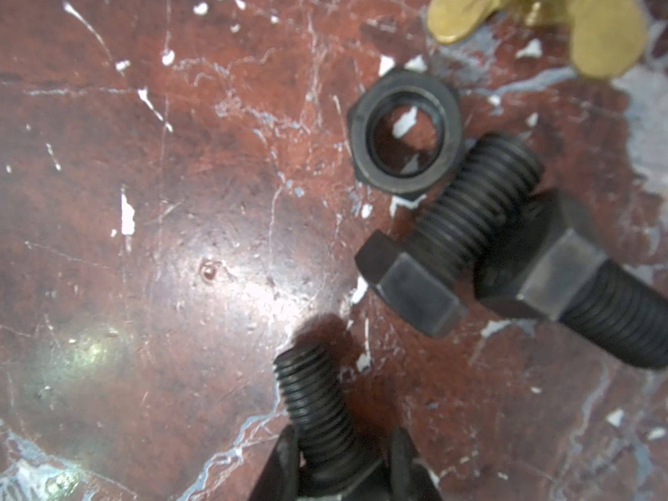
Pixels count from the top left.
**Question:** Length of the straight line joining the black screw near (319,411) and the black nut near (408,137)?
A: 0.401 m
B: 0.068 m
C: 0.123 m
D: 0.223 m
**Answer:** B

**Question:** How far away does pixel (478,420) sit from the point where this was shot?
A: 0.060 m
B: 0.092 m
**Answer:** B

**Question:** From where the camera sits, does the black nut near (408,137) lie nearer than pixel (188,269)?
A: Yes
B: No
**Answer:** A

